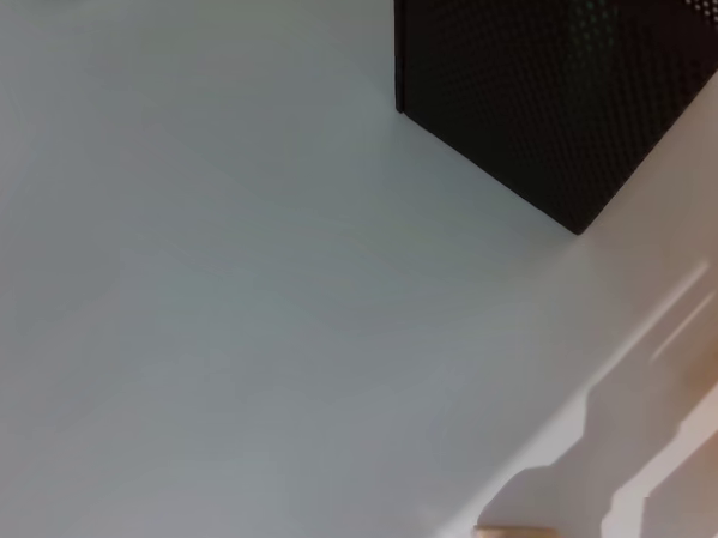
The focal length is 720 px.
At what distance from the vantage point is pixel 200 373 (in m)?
0.215

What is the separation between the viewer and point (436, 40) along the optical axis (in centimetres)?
17.8

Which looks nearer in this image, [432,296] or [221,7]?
[432,296]

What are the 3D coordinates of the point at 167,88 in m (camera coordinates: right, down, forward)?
(-0.063, -0.060, 0.240)

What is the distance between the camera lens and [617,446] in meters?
0.203

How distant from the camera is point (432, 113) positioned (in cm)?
21.7

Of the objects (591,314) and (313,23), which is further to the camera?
(313,23)

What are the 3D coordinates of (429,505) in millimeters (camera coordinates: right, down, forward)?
(20, 65, 202)

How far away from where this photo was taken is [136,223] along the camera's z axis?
22.8 cm

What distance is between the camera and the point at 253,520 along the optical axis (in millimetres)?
203

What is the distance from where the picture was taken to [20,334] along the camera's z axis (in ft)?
0.724

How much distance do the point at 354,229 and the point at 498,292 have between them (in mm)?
48

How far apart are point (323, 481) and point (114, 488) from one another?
59 millimetres

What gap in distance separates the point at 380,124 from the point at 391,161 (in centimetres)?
1.3

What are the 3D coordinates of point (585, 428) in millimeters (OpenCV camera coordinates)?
(64, 45, 205)

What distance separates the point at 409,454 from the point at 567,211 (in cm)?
8.3

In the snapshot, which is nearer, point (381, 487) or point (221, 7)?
point (381, 487)

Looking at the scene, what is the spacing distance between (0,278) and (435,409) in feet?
0.455

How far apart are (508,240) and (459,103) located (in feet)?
0.151

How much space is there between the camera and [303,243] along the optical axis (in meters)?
0.224

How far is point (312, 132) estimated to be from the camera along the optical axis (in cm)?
23.3
